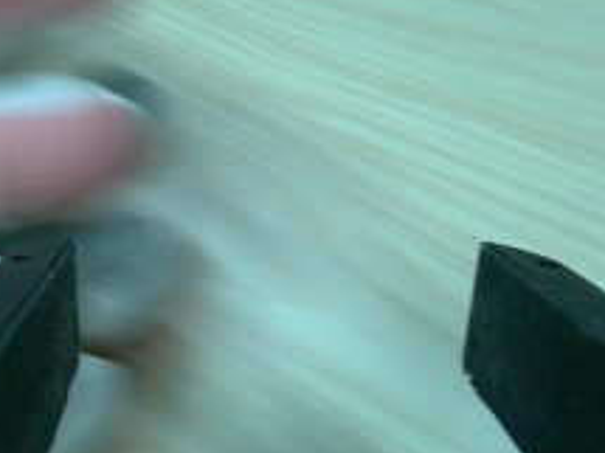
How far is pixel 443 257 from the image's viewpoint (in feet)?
0.554

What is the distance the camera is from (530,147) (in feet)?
0.626

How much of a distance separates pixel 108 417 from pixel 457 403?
3.21 inches

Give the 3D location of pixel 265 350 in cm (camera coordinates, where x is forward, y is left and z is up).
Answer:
(15.2, 0.9, -3.1)

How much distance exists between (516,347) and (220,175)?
0.108 metres

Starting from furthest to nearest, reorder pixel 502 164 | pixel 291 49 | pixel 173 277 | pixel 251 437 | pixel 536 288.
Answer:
pixel 291 49
pixel 502 164
pixel 173 277
pixel 251 437
pixel 536 288

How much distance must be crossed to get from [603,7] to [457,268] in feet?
0.399

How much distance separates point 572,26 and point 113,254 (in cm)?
17.0

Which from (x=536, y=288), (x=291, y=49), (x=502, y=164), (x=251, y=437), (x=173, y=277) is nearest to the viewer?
(x=536, y=288)

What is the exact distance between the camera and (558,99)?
0.202 metres

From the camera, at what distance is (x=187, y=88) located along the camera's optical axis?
0.200 m

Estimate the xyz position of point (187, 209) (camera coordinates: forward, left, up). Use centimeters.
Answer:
(17.3, 3.3, 0.5)

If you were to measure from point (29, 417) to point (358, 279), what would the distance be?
0.104 metres

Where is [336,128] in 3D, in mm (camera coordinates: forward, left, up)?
(192, -10, 30)

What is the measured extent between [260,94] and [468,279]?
3.41 inches

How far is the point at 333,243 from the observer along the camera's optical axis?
170 millimetres

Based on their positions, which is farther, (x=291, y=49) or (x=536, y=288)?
(x=291, y=49)

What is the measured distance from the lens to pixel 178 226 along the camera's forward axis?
6.68 inches

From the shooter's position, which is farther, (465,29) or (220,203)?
(465,29)

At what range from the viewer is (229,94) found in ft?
0.652

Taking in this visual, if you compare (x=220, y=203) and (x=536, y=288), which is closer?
(x=536, y=288)

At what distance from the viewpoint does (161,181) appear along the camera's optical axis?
178 mm

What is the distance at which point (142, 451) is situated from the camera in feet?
0.445
